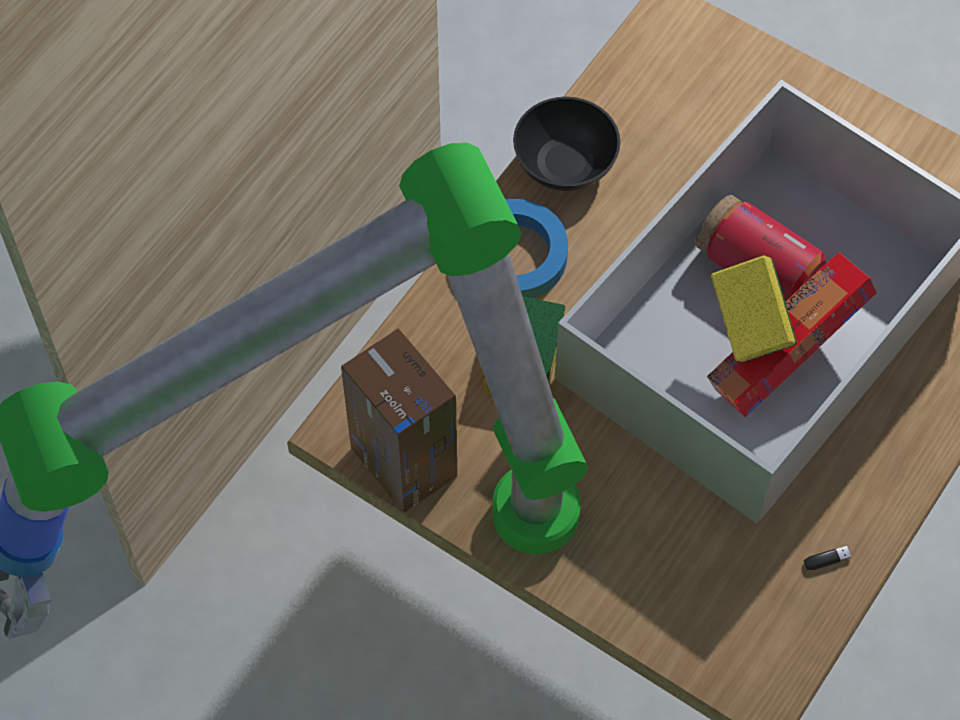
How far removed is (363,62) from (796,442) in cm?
92.2

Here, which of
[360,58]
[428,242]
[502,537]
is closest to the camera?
[428,242]

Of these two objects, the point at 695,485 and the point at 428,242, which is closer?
the point at 428,242

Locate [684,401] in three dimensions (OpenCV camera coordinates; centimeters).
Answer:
(21.2, 4.3, 215.1)

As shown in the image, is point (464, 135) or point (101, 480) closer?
point (101, 480)

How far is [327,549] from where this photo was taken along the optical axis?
298.2cm

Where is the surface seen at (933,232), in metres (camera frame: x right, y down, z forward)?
(0.481, -0.135, 2.203)

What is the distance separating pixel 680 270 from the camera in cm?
222.4

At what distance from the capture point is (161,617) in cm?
293.3

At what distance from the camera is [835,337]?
2186 mm

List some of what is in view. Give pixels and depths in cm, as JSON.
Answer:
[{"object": "bowl", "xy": [566, 143], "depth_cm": 229.9}, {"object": "jar", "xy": [756, 238], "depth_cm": 215.9}]

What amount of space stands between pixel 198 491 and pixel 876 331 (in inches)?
44.55

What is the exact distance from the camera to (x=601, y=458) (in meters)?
2.12

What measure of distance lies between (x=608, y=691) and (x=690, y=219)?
90.9 centimetres

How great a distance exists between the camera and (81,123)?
2.11 m

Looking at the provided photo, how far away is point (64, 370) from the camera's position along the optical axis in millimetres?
2372

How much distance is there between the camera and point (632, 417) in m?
2.10

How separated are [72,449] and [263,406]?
1470 millimetres
